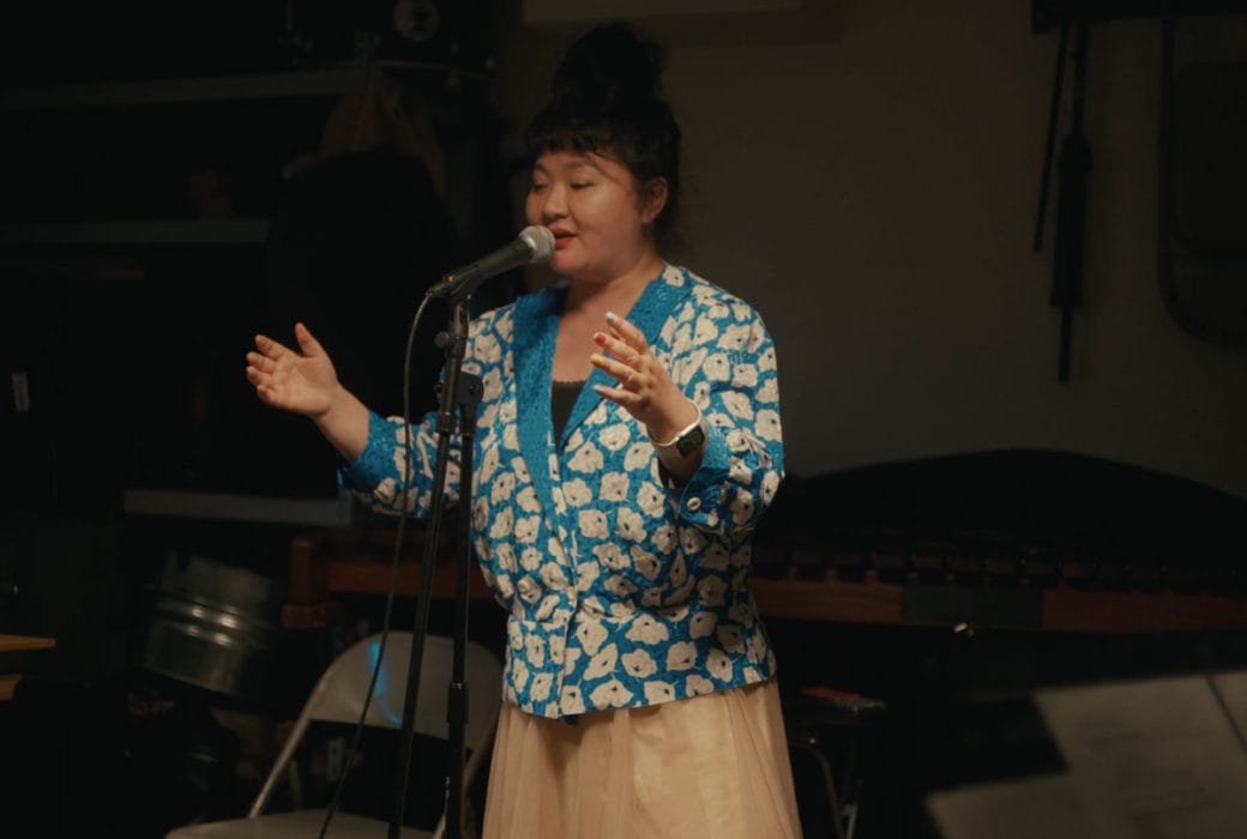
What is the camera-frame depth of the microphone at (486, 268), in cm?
391.2
